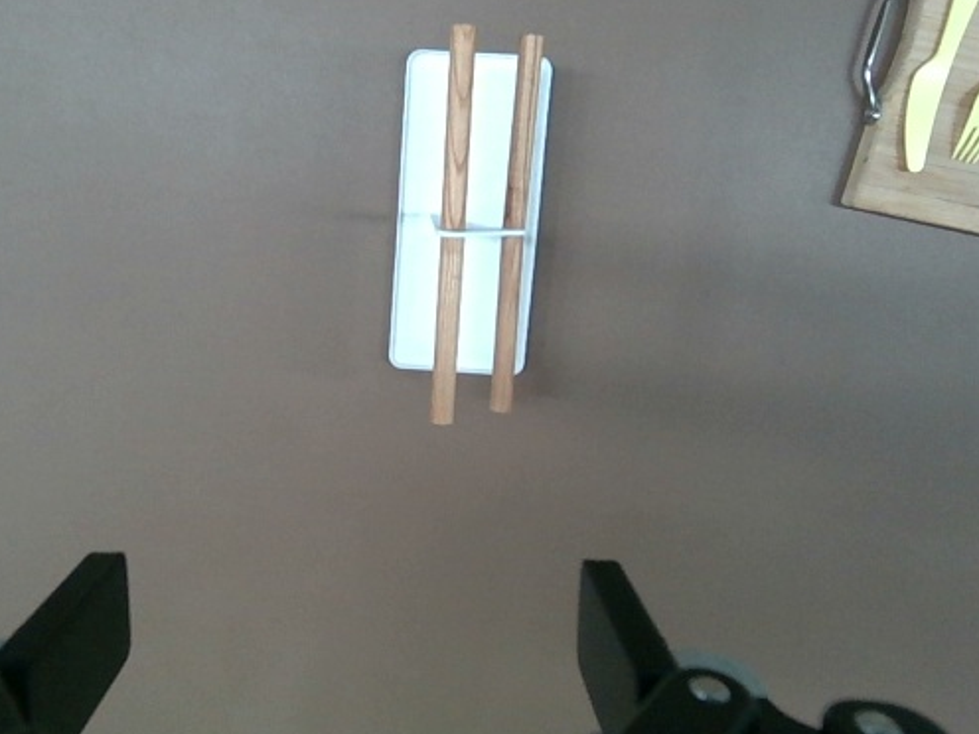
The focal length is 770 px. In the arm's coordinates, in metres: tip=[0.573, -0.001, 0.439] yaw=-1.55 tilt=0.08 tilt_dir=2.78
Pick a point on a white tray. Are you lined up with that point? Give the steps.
White tray: pixel (417, 275)
Spot straight below the gripper: (407, 304)
Error right in the picture ≈ 0.008 m
Error up in the picture ≈ 0.023 m
Picture right, in the arm's axes = (cos(yaw), sin(yaw)) = (cos(-1.55), sin(-1.55)) = (0.021, -1.000)
Picture up, in the arm's axes = (-sin(yaw), cos(yaw)) = (1.000, 0.021)
Move = error right × picture right + error up × picture up = 0.008 × (0.021, -1.000) + 0.023 × (1.000, 0.021) = (0.023, -0.008) m
Goal = tip + move = (0.573, -0.001) + (0.023, -0.008) = (0.596, -0.009) m
Distance to move = √(0.023² + (-0.008)²) = 0.024 m
Lined up (within 0.02 m)? 0.024 ≥ 0.02, so no
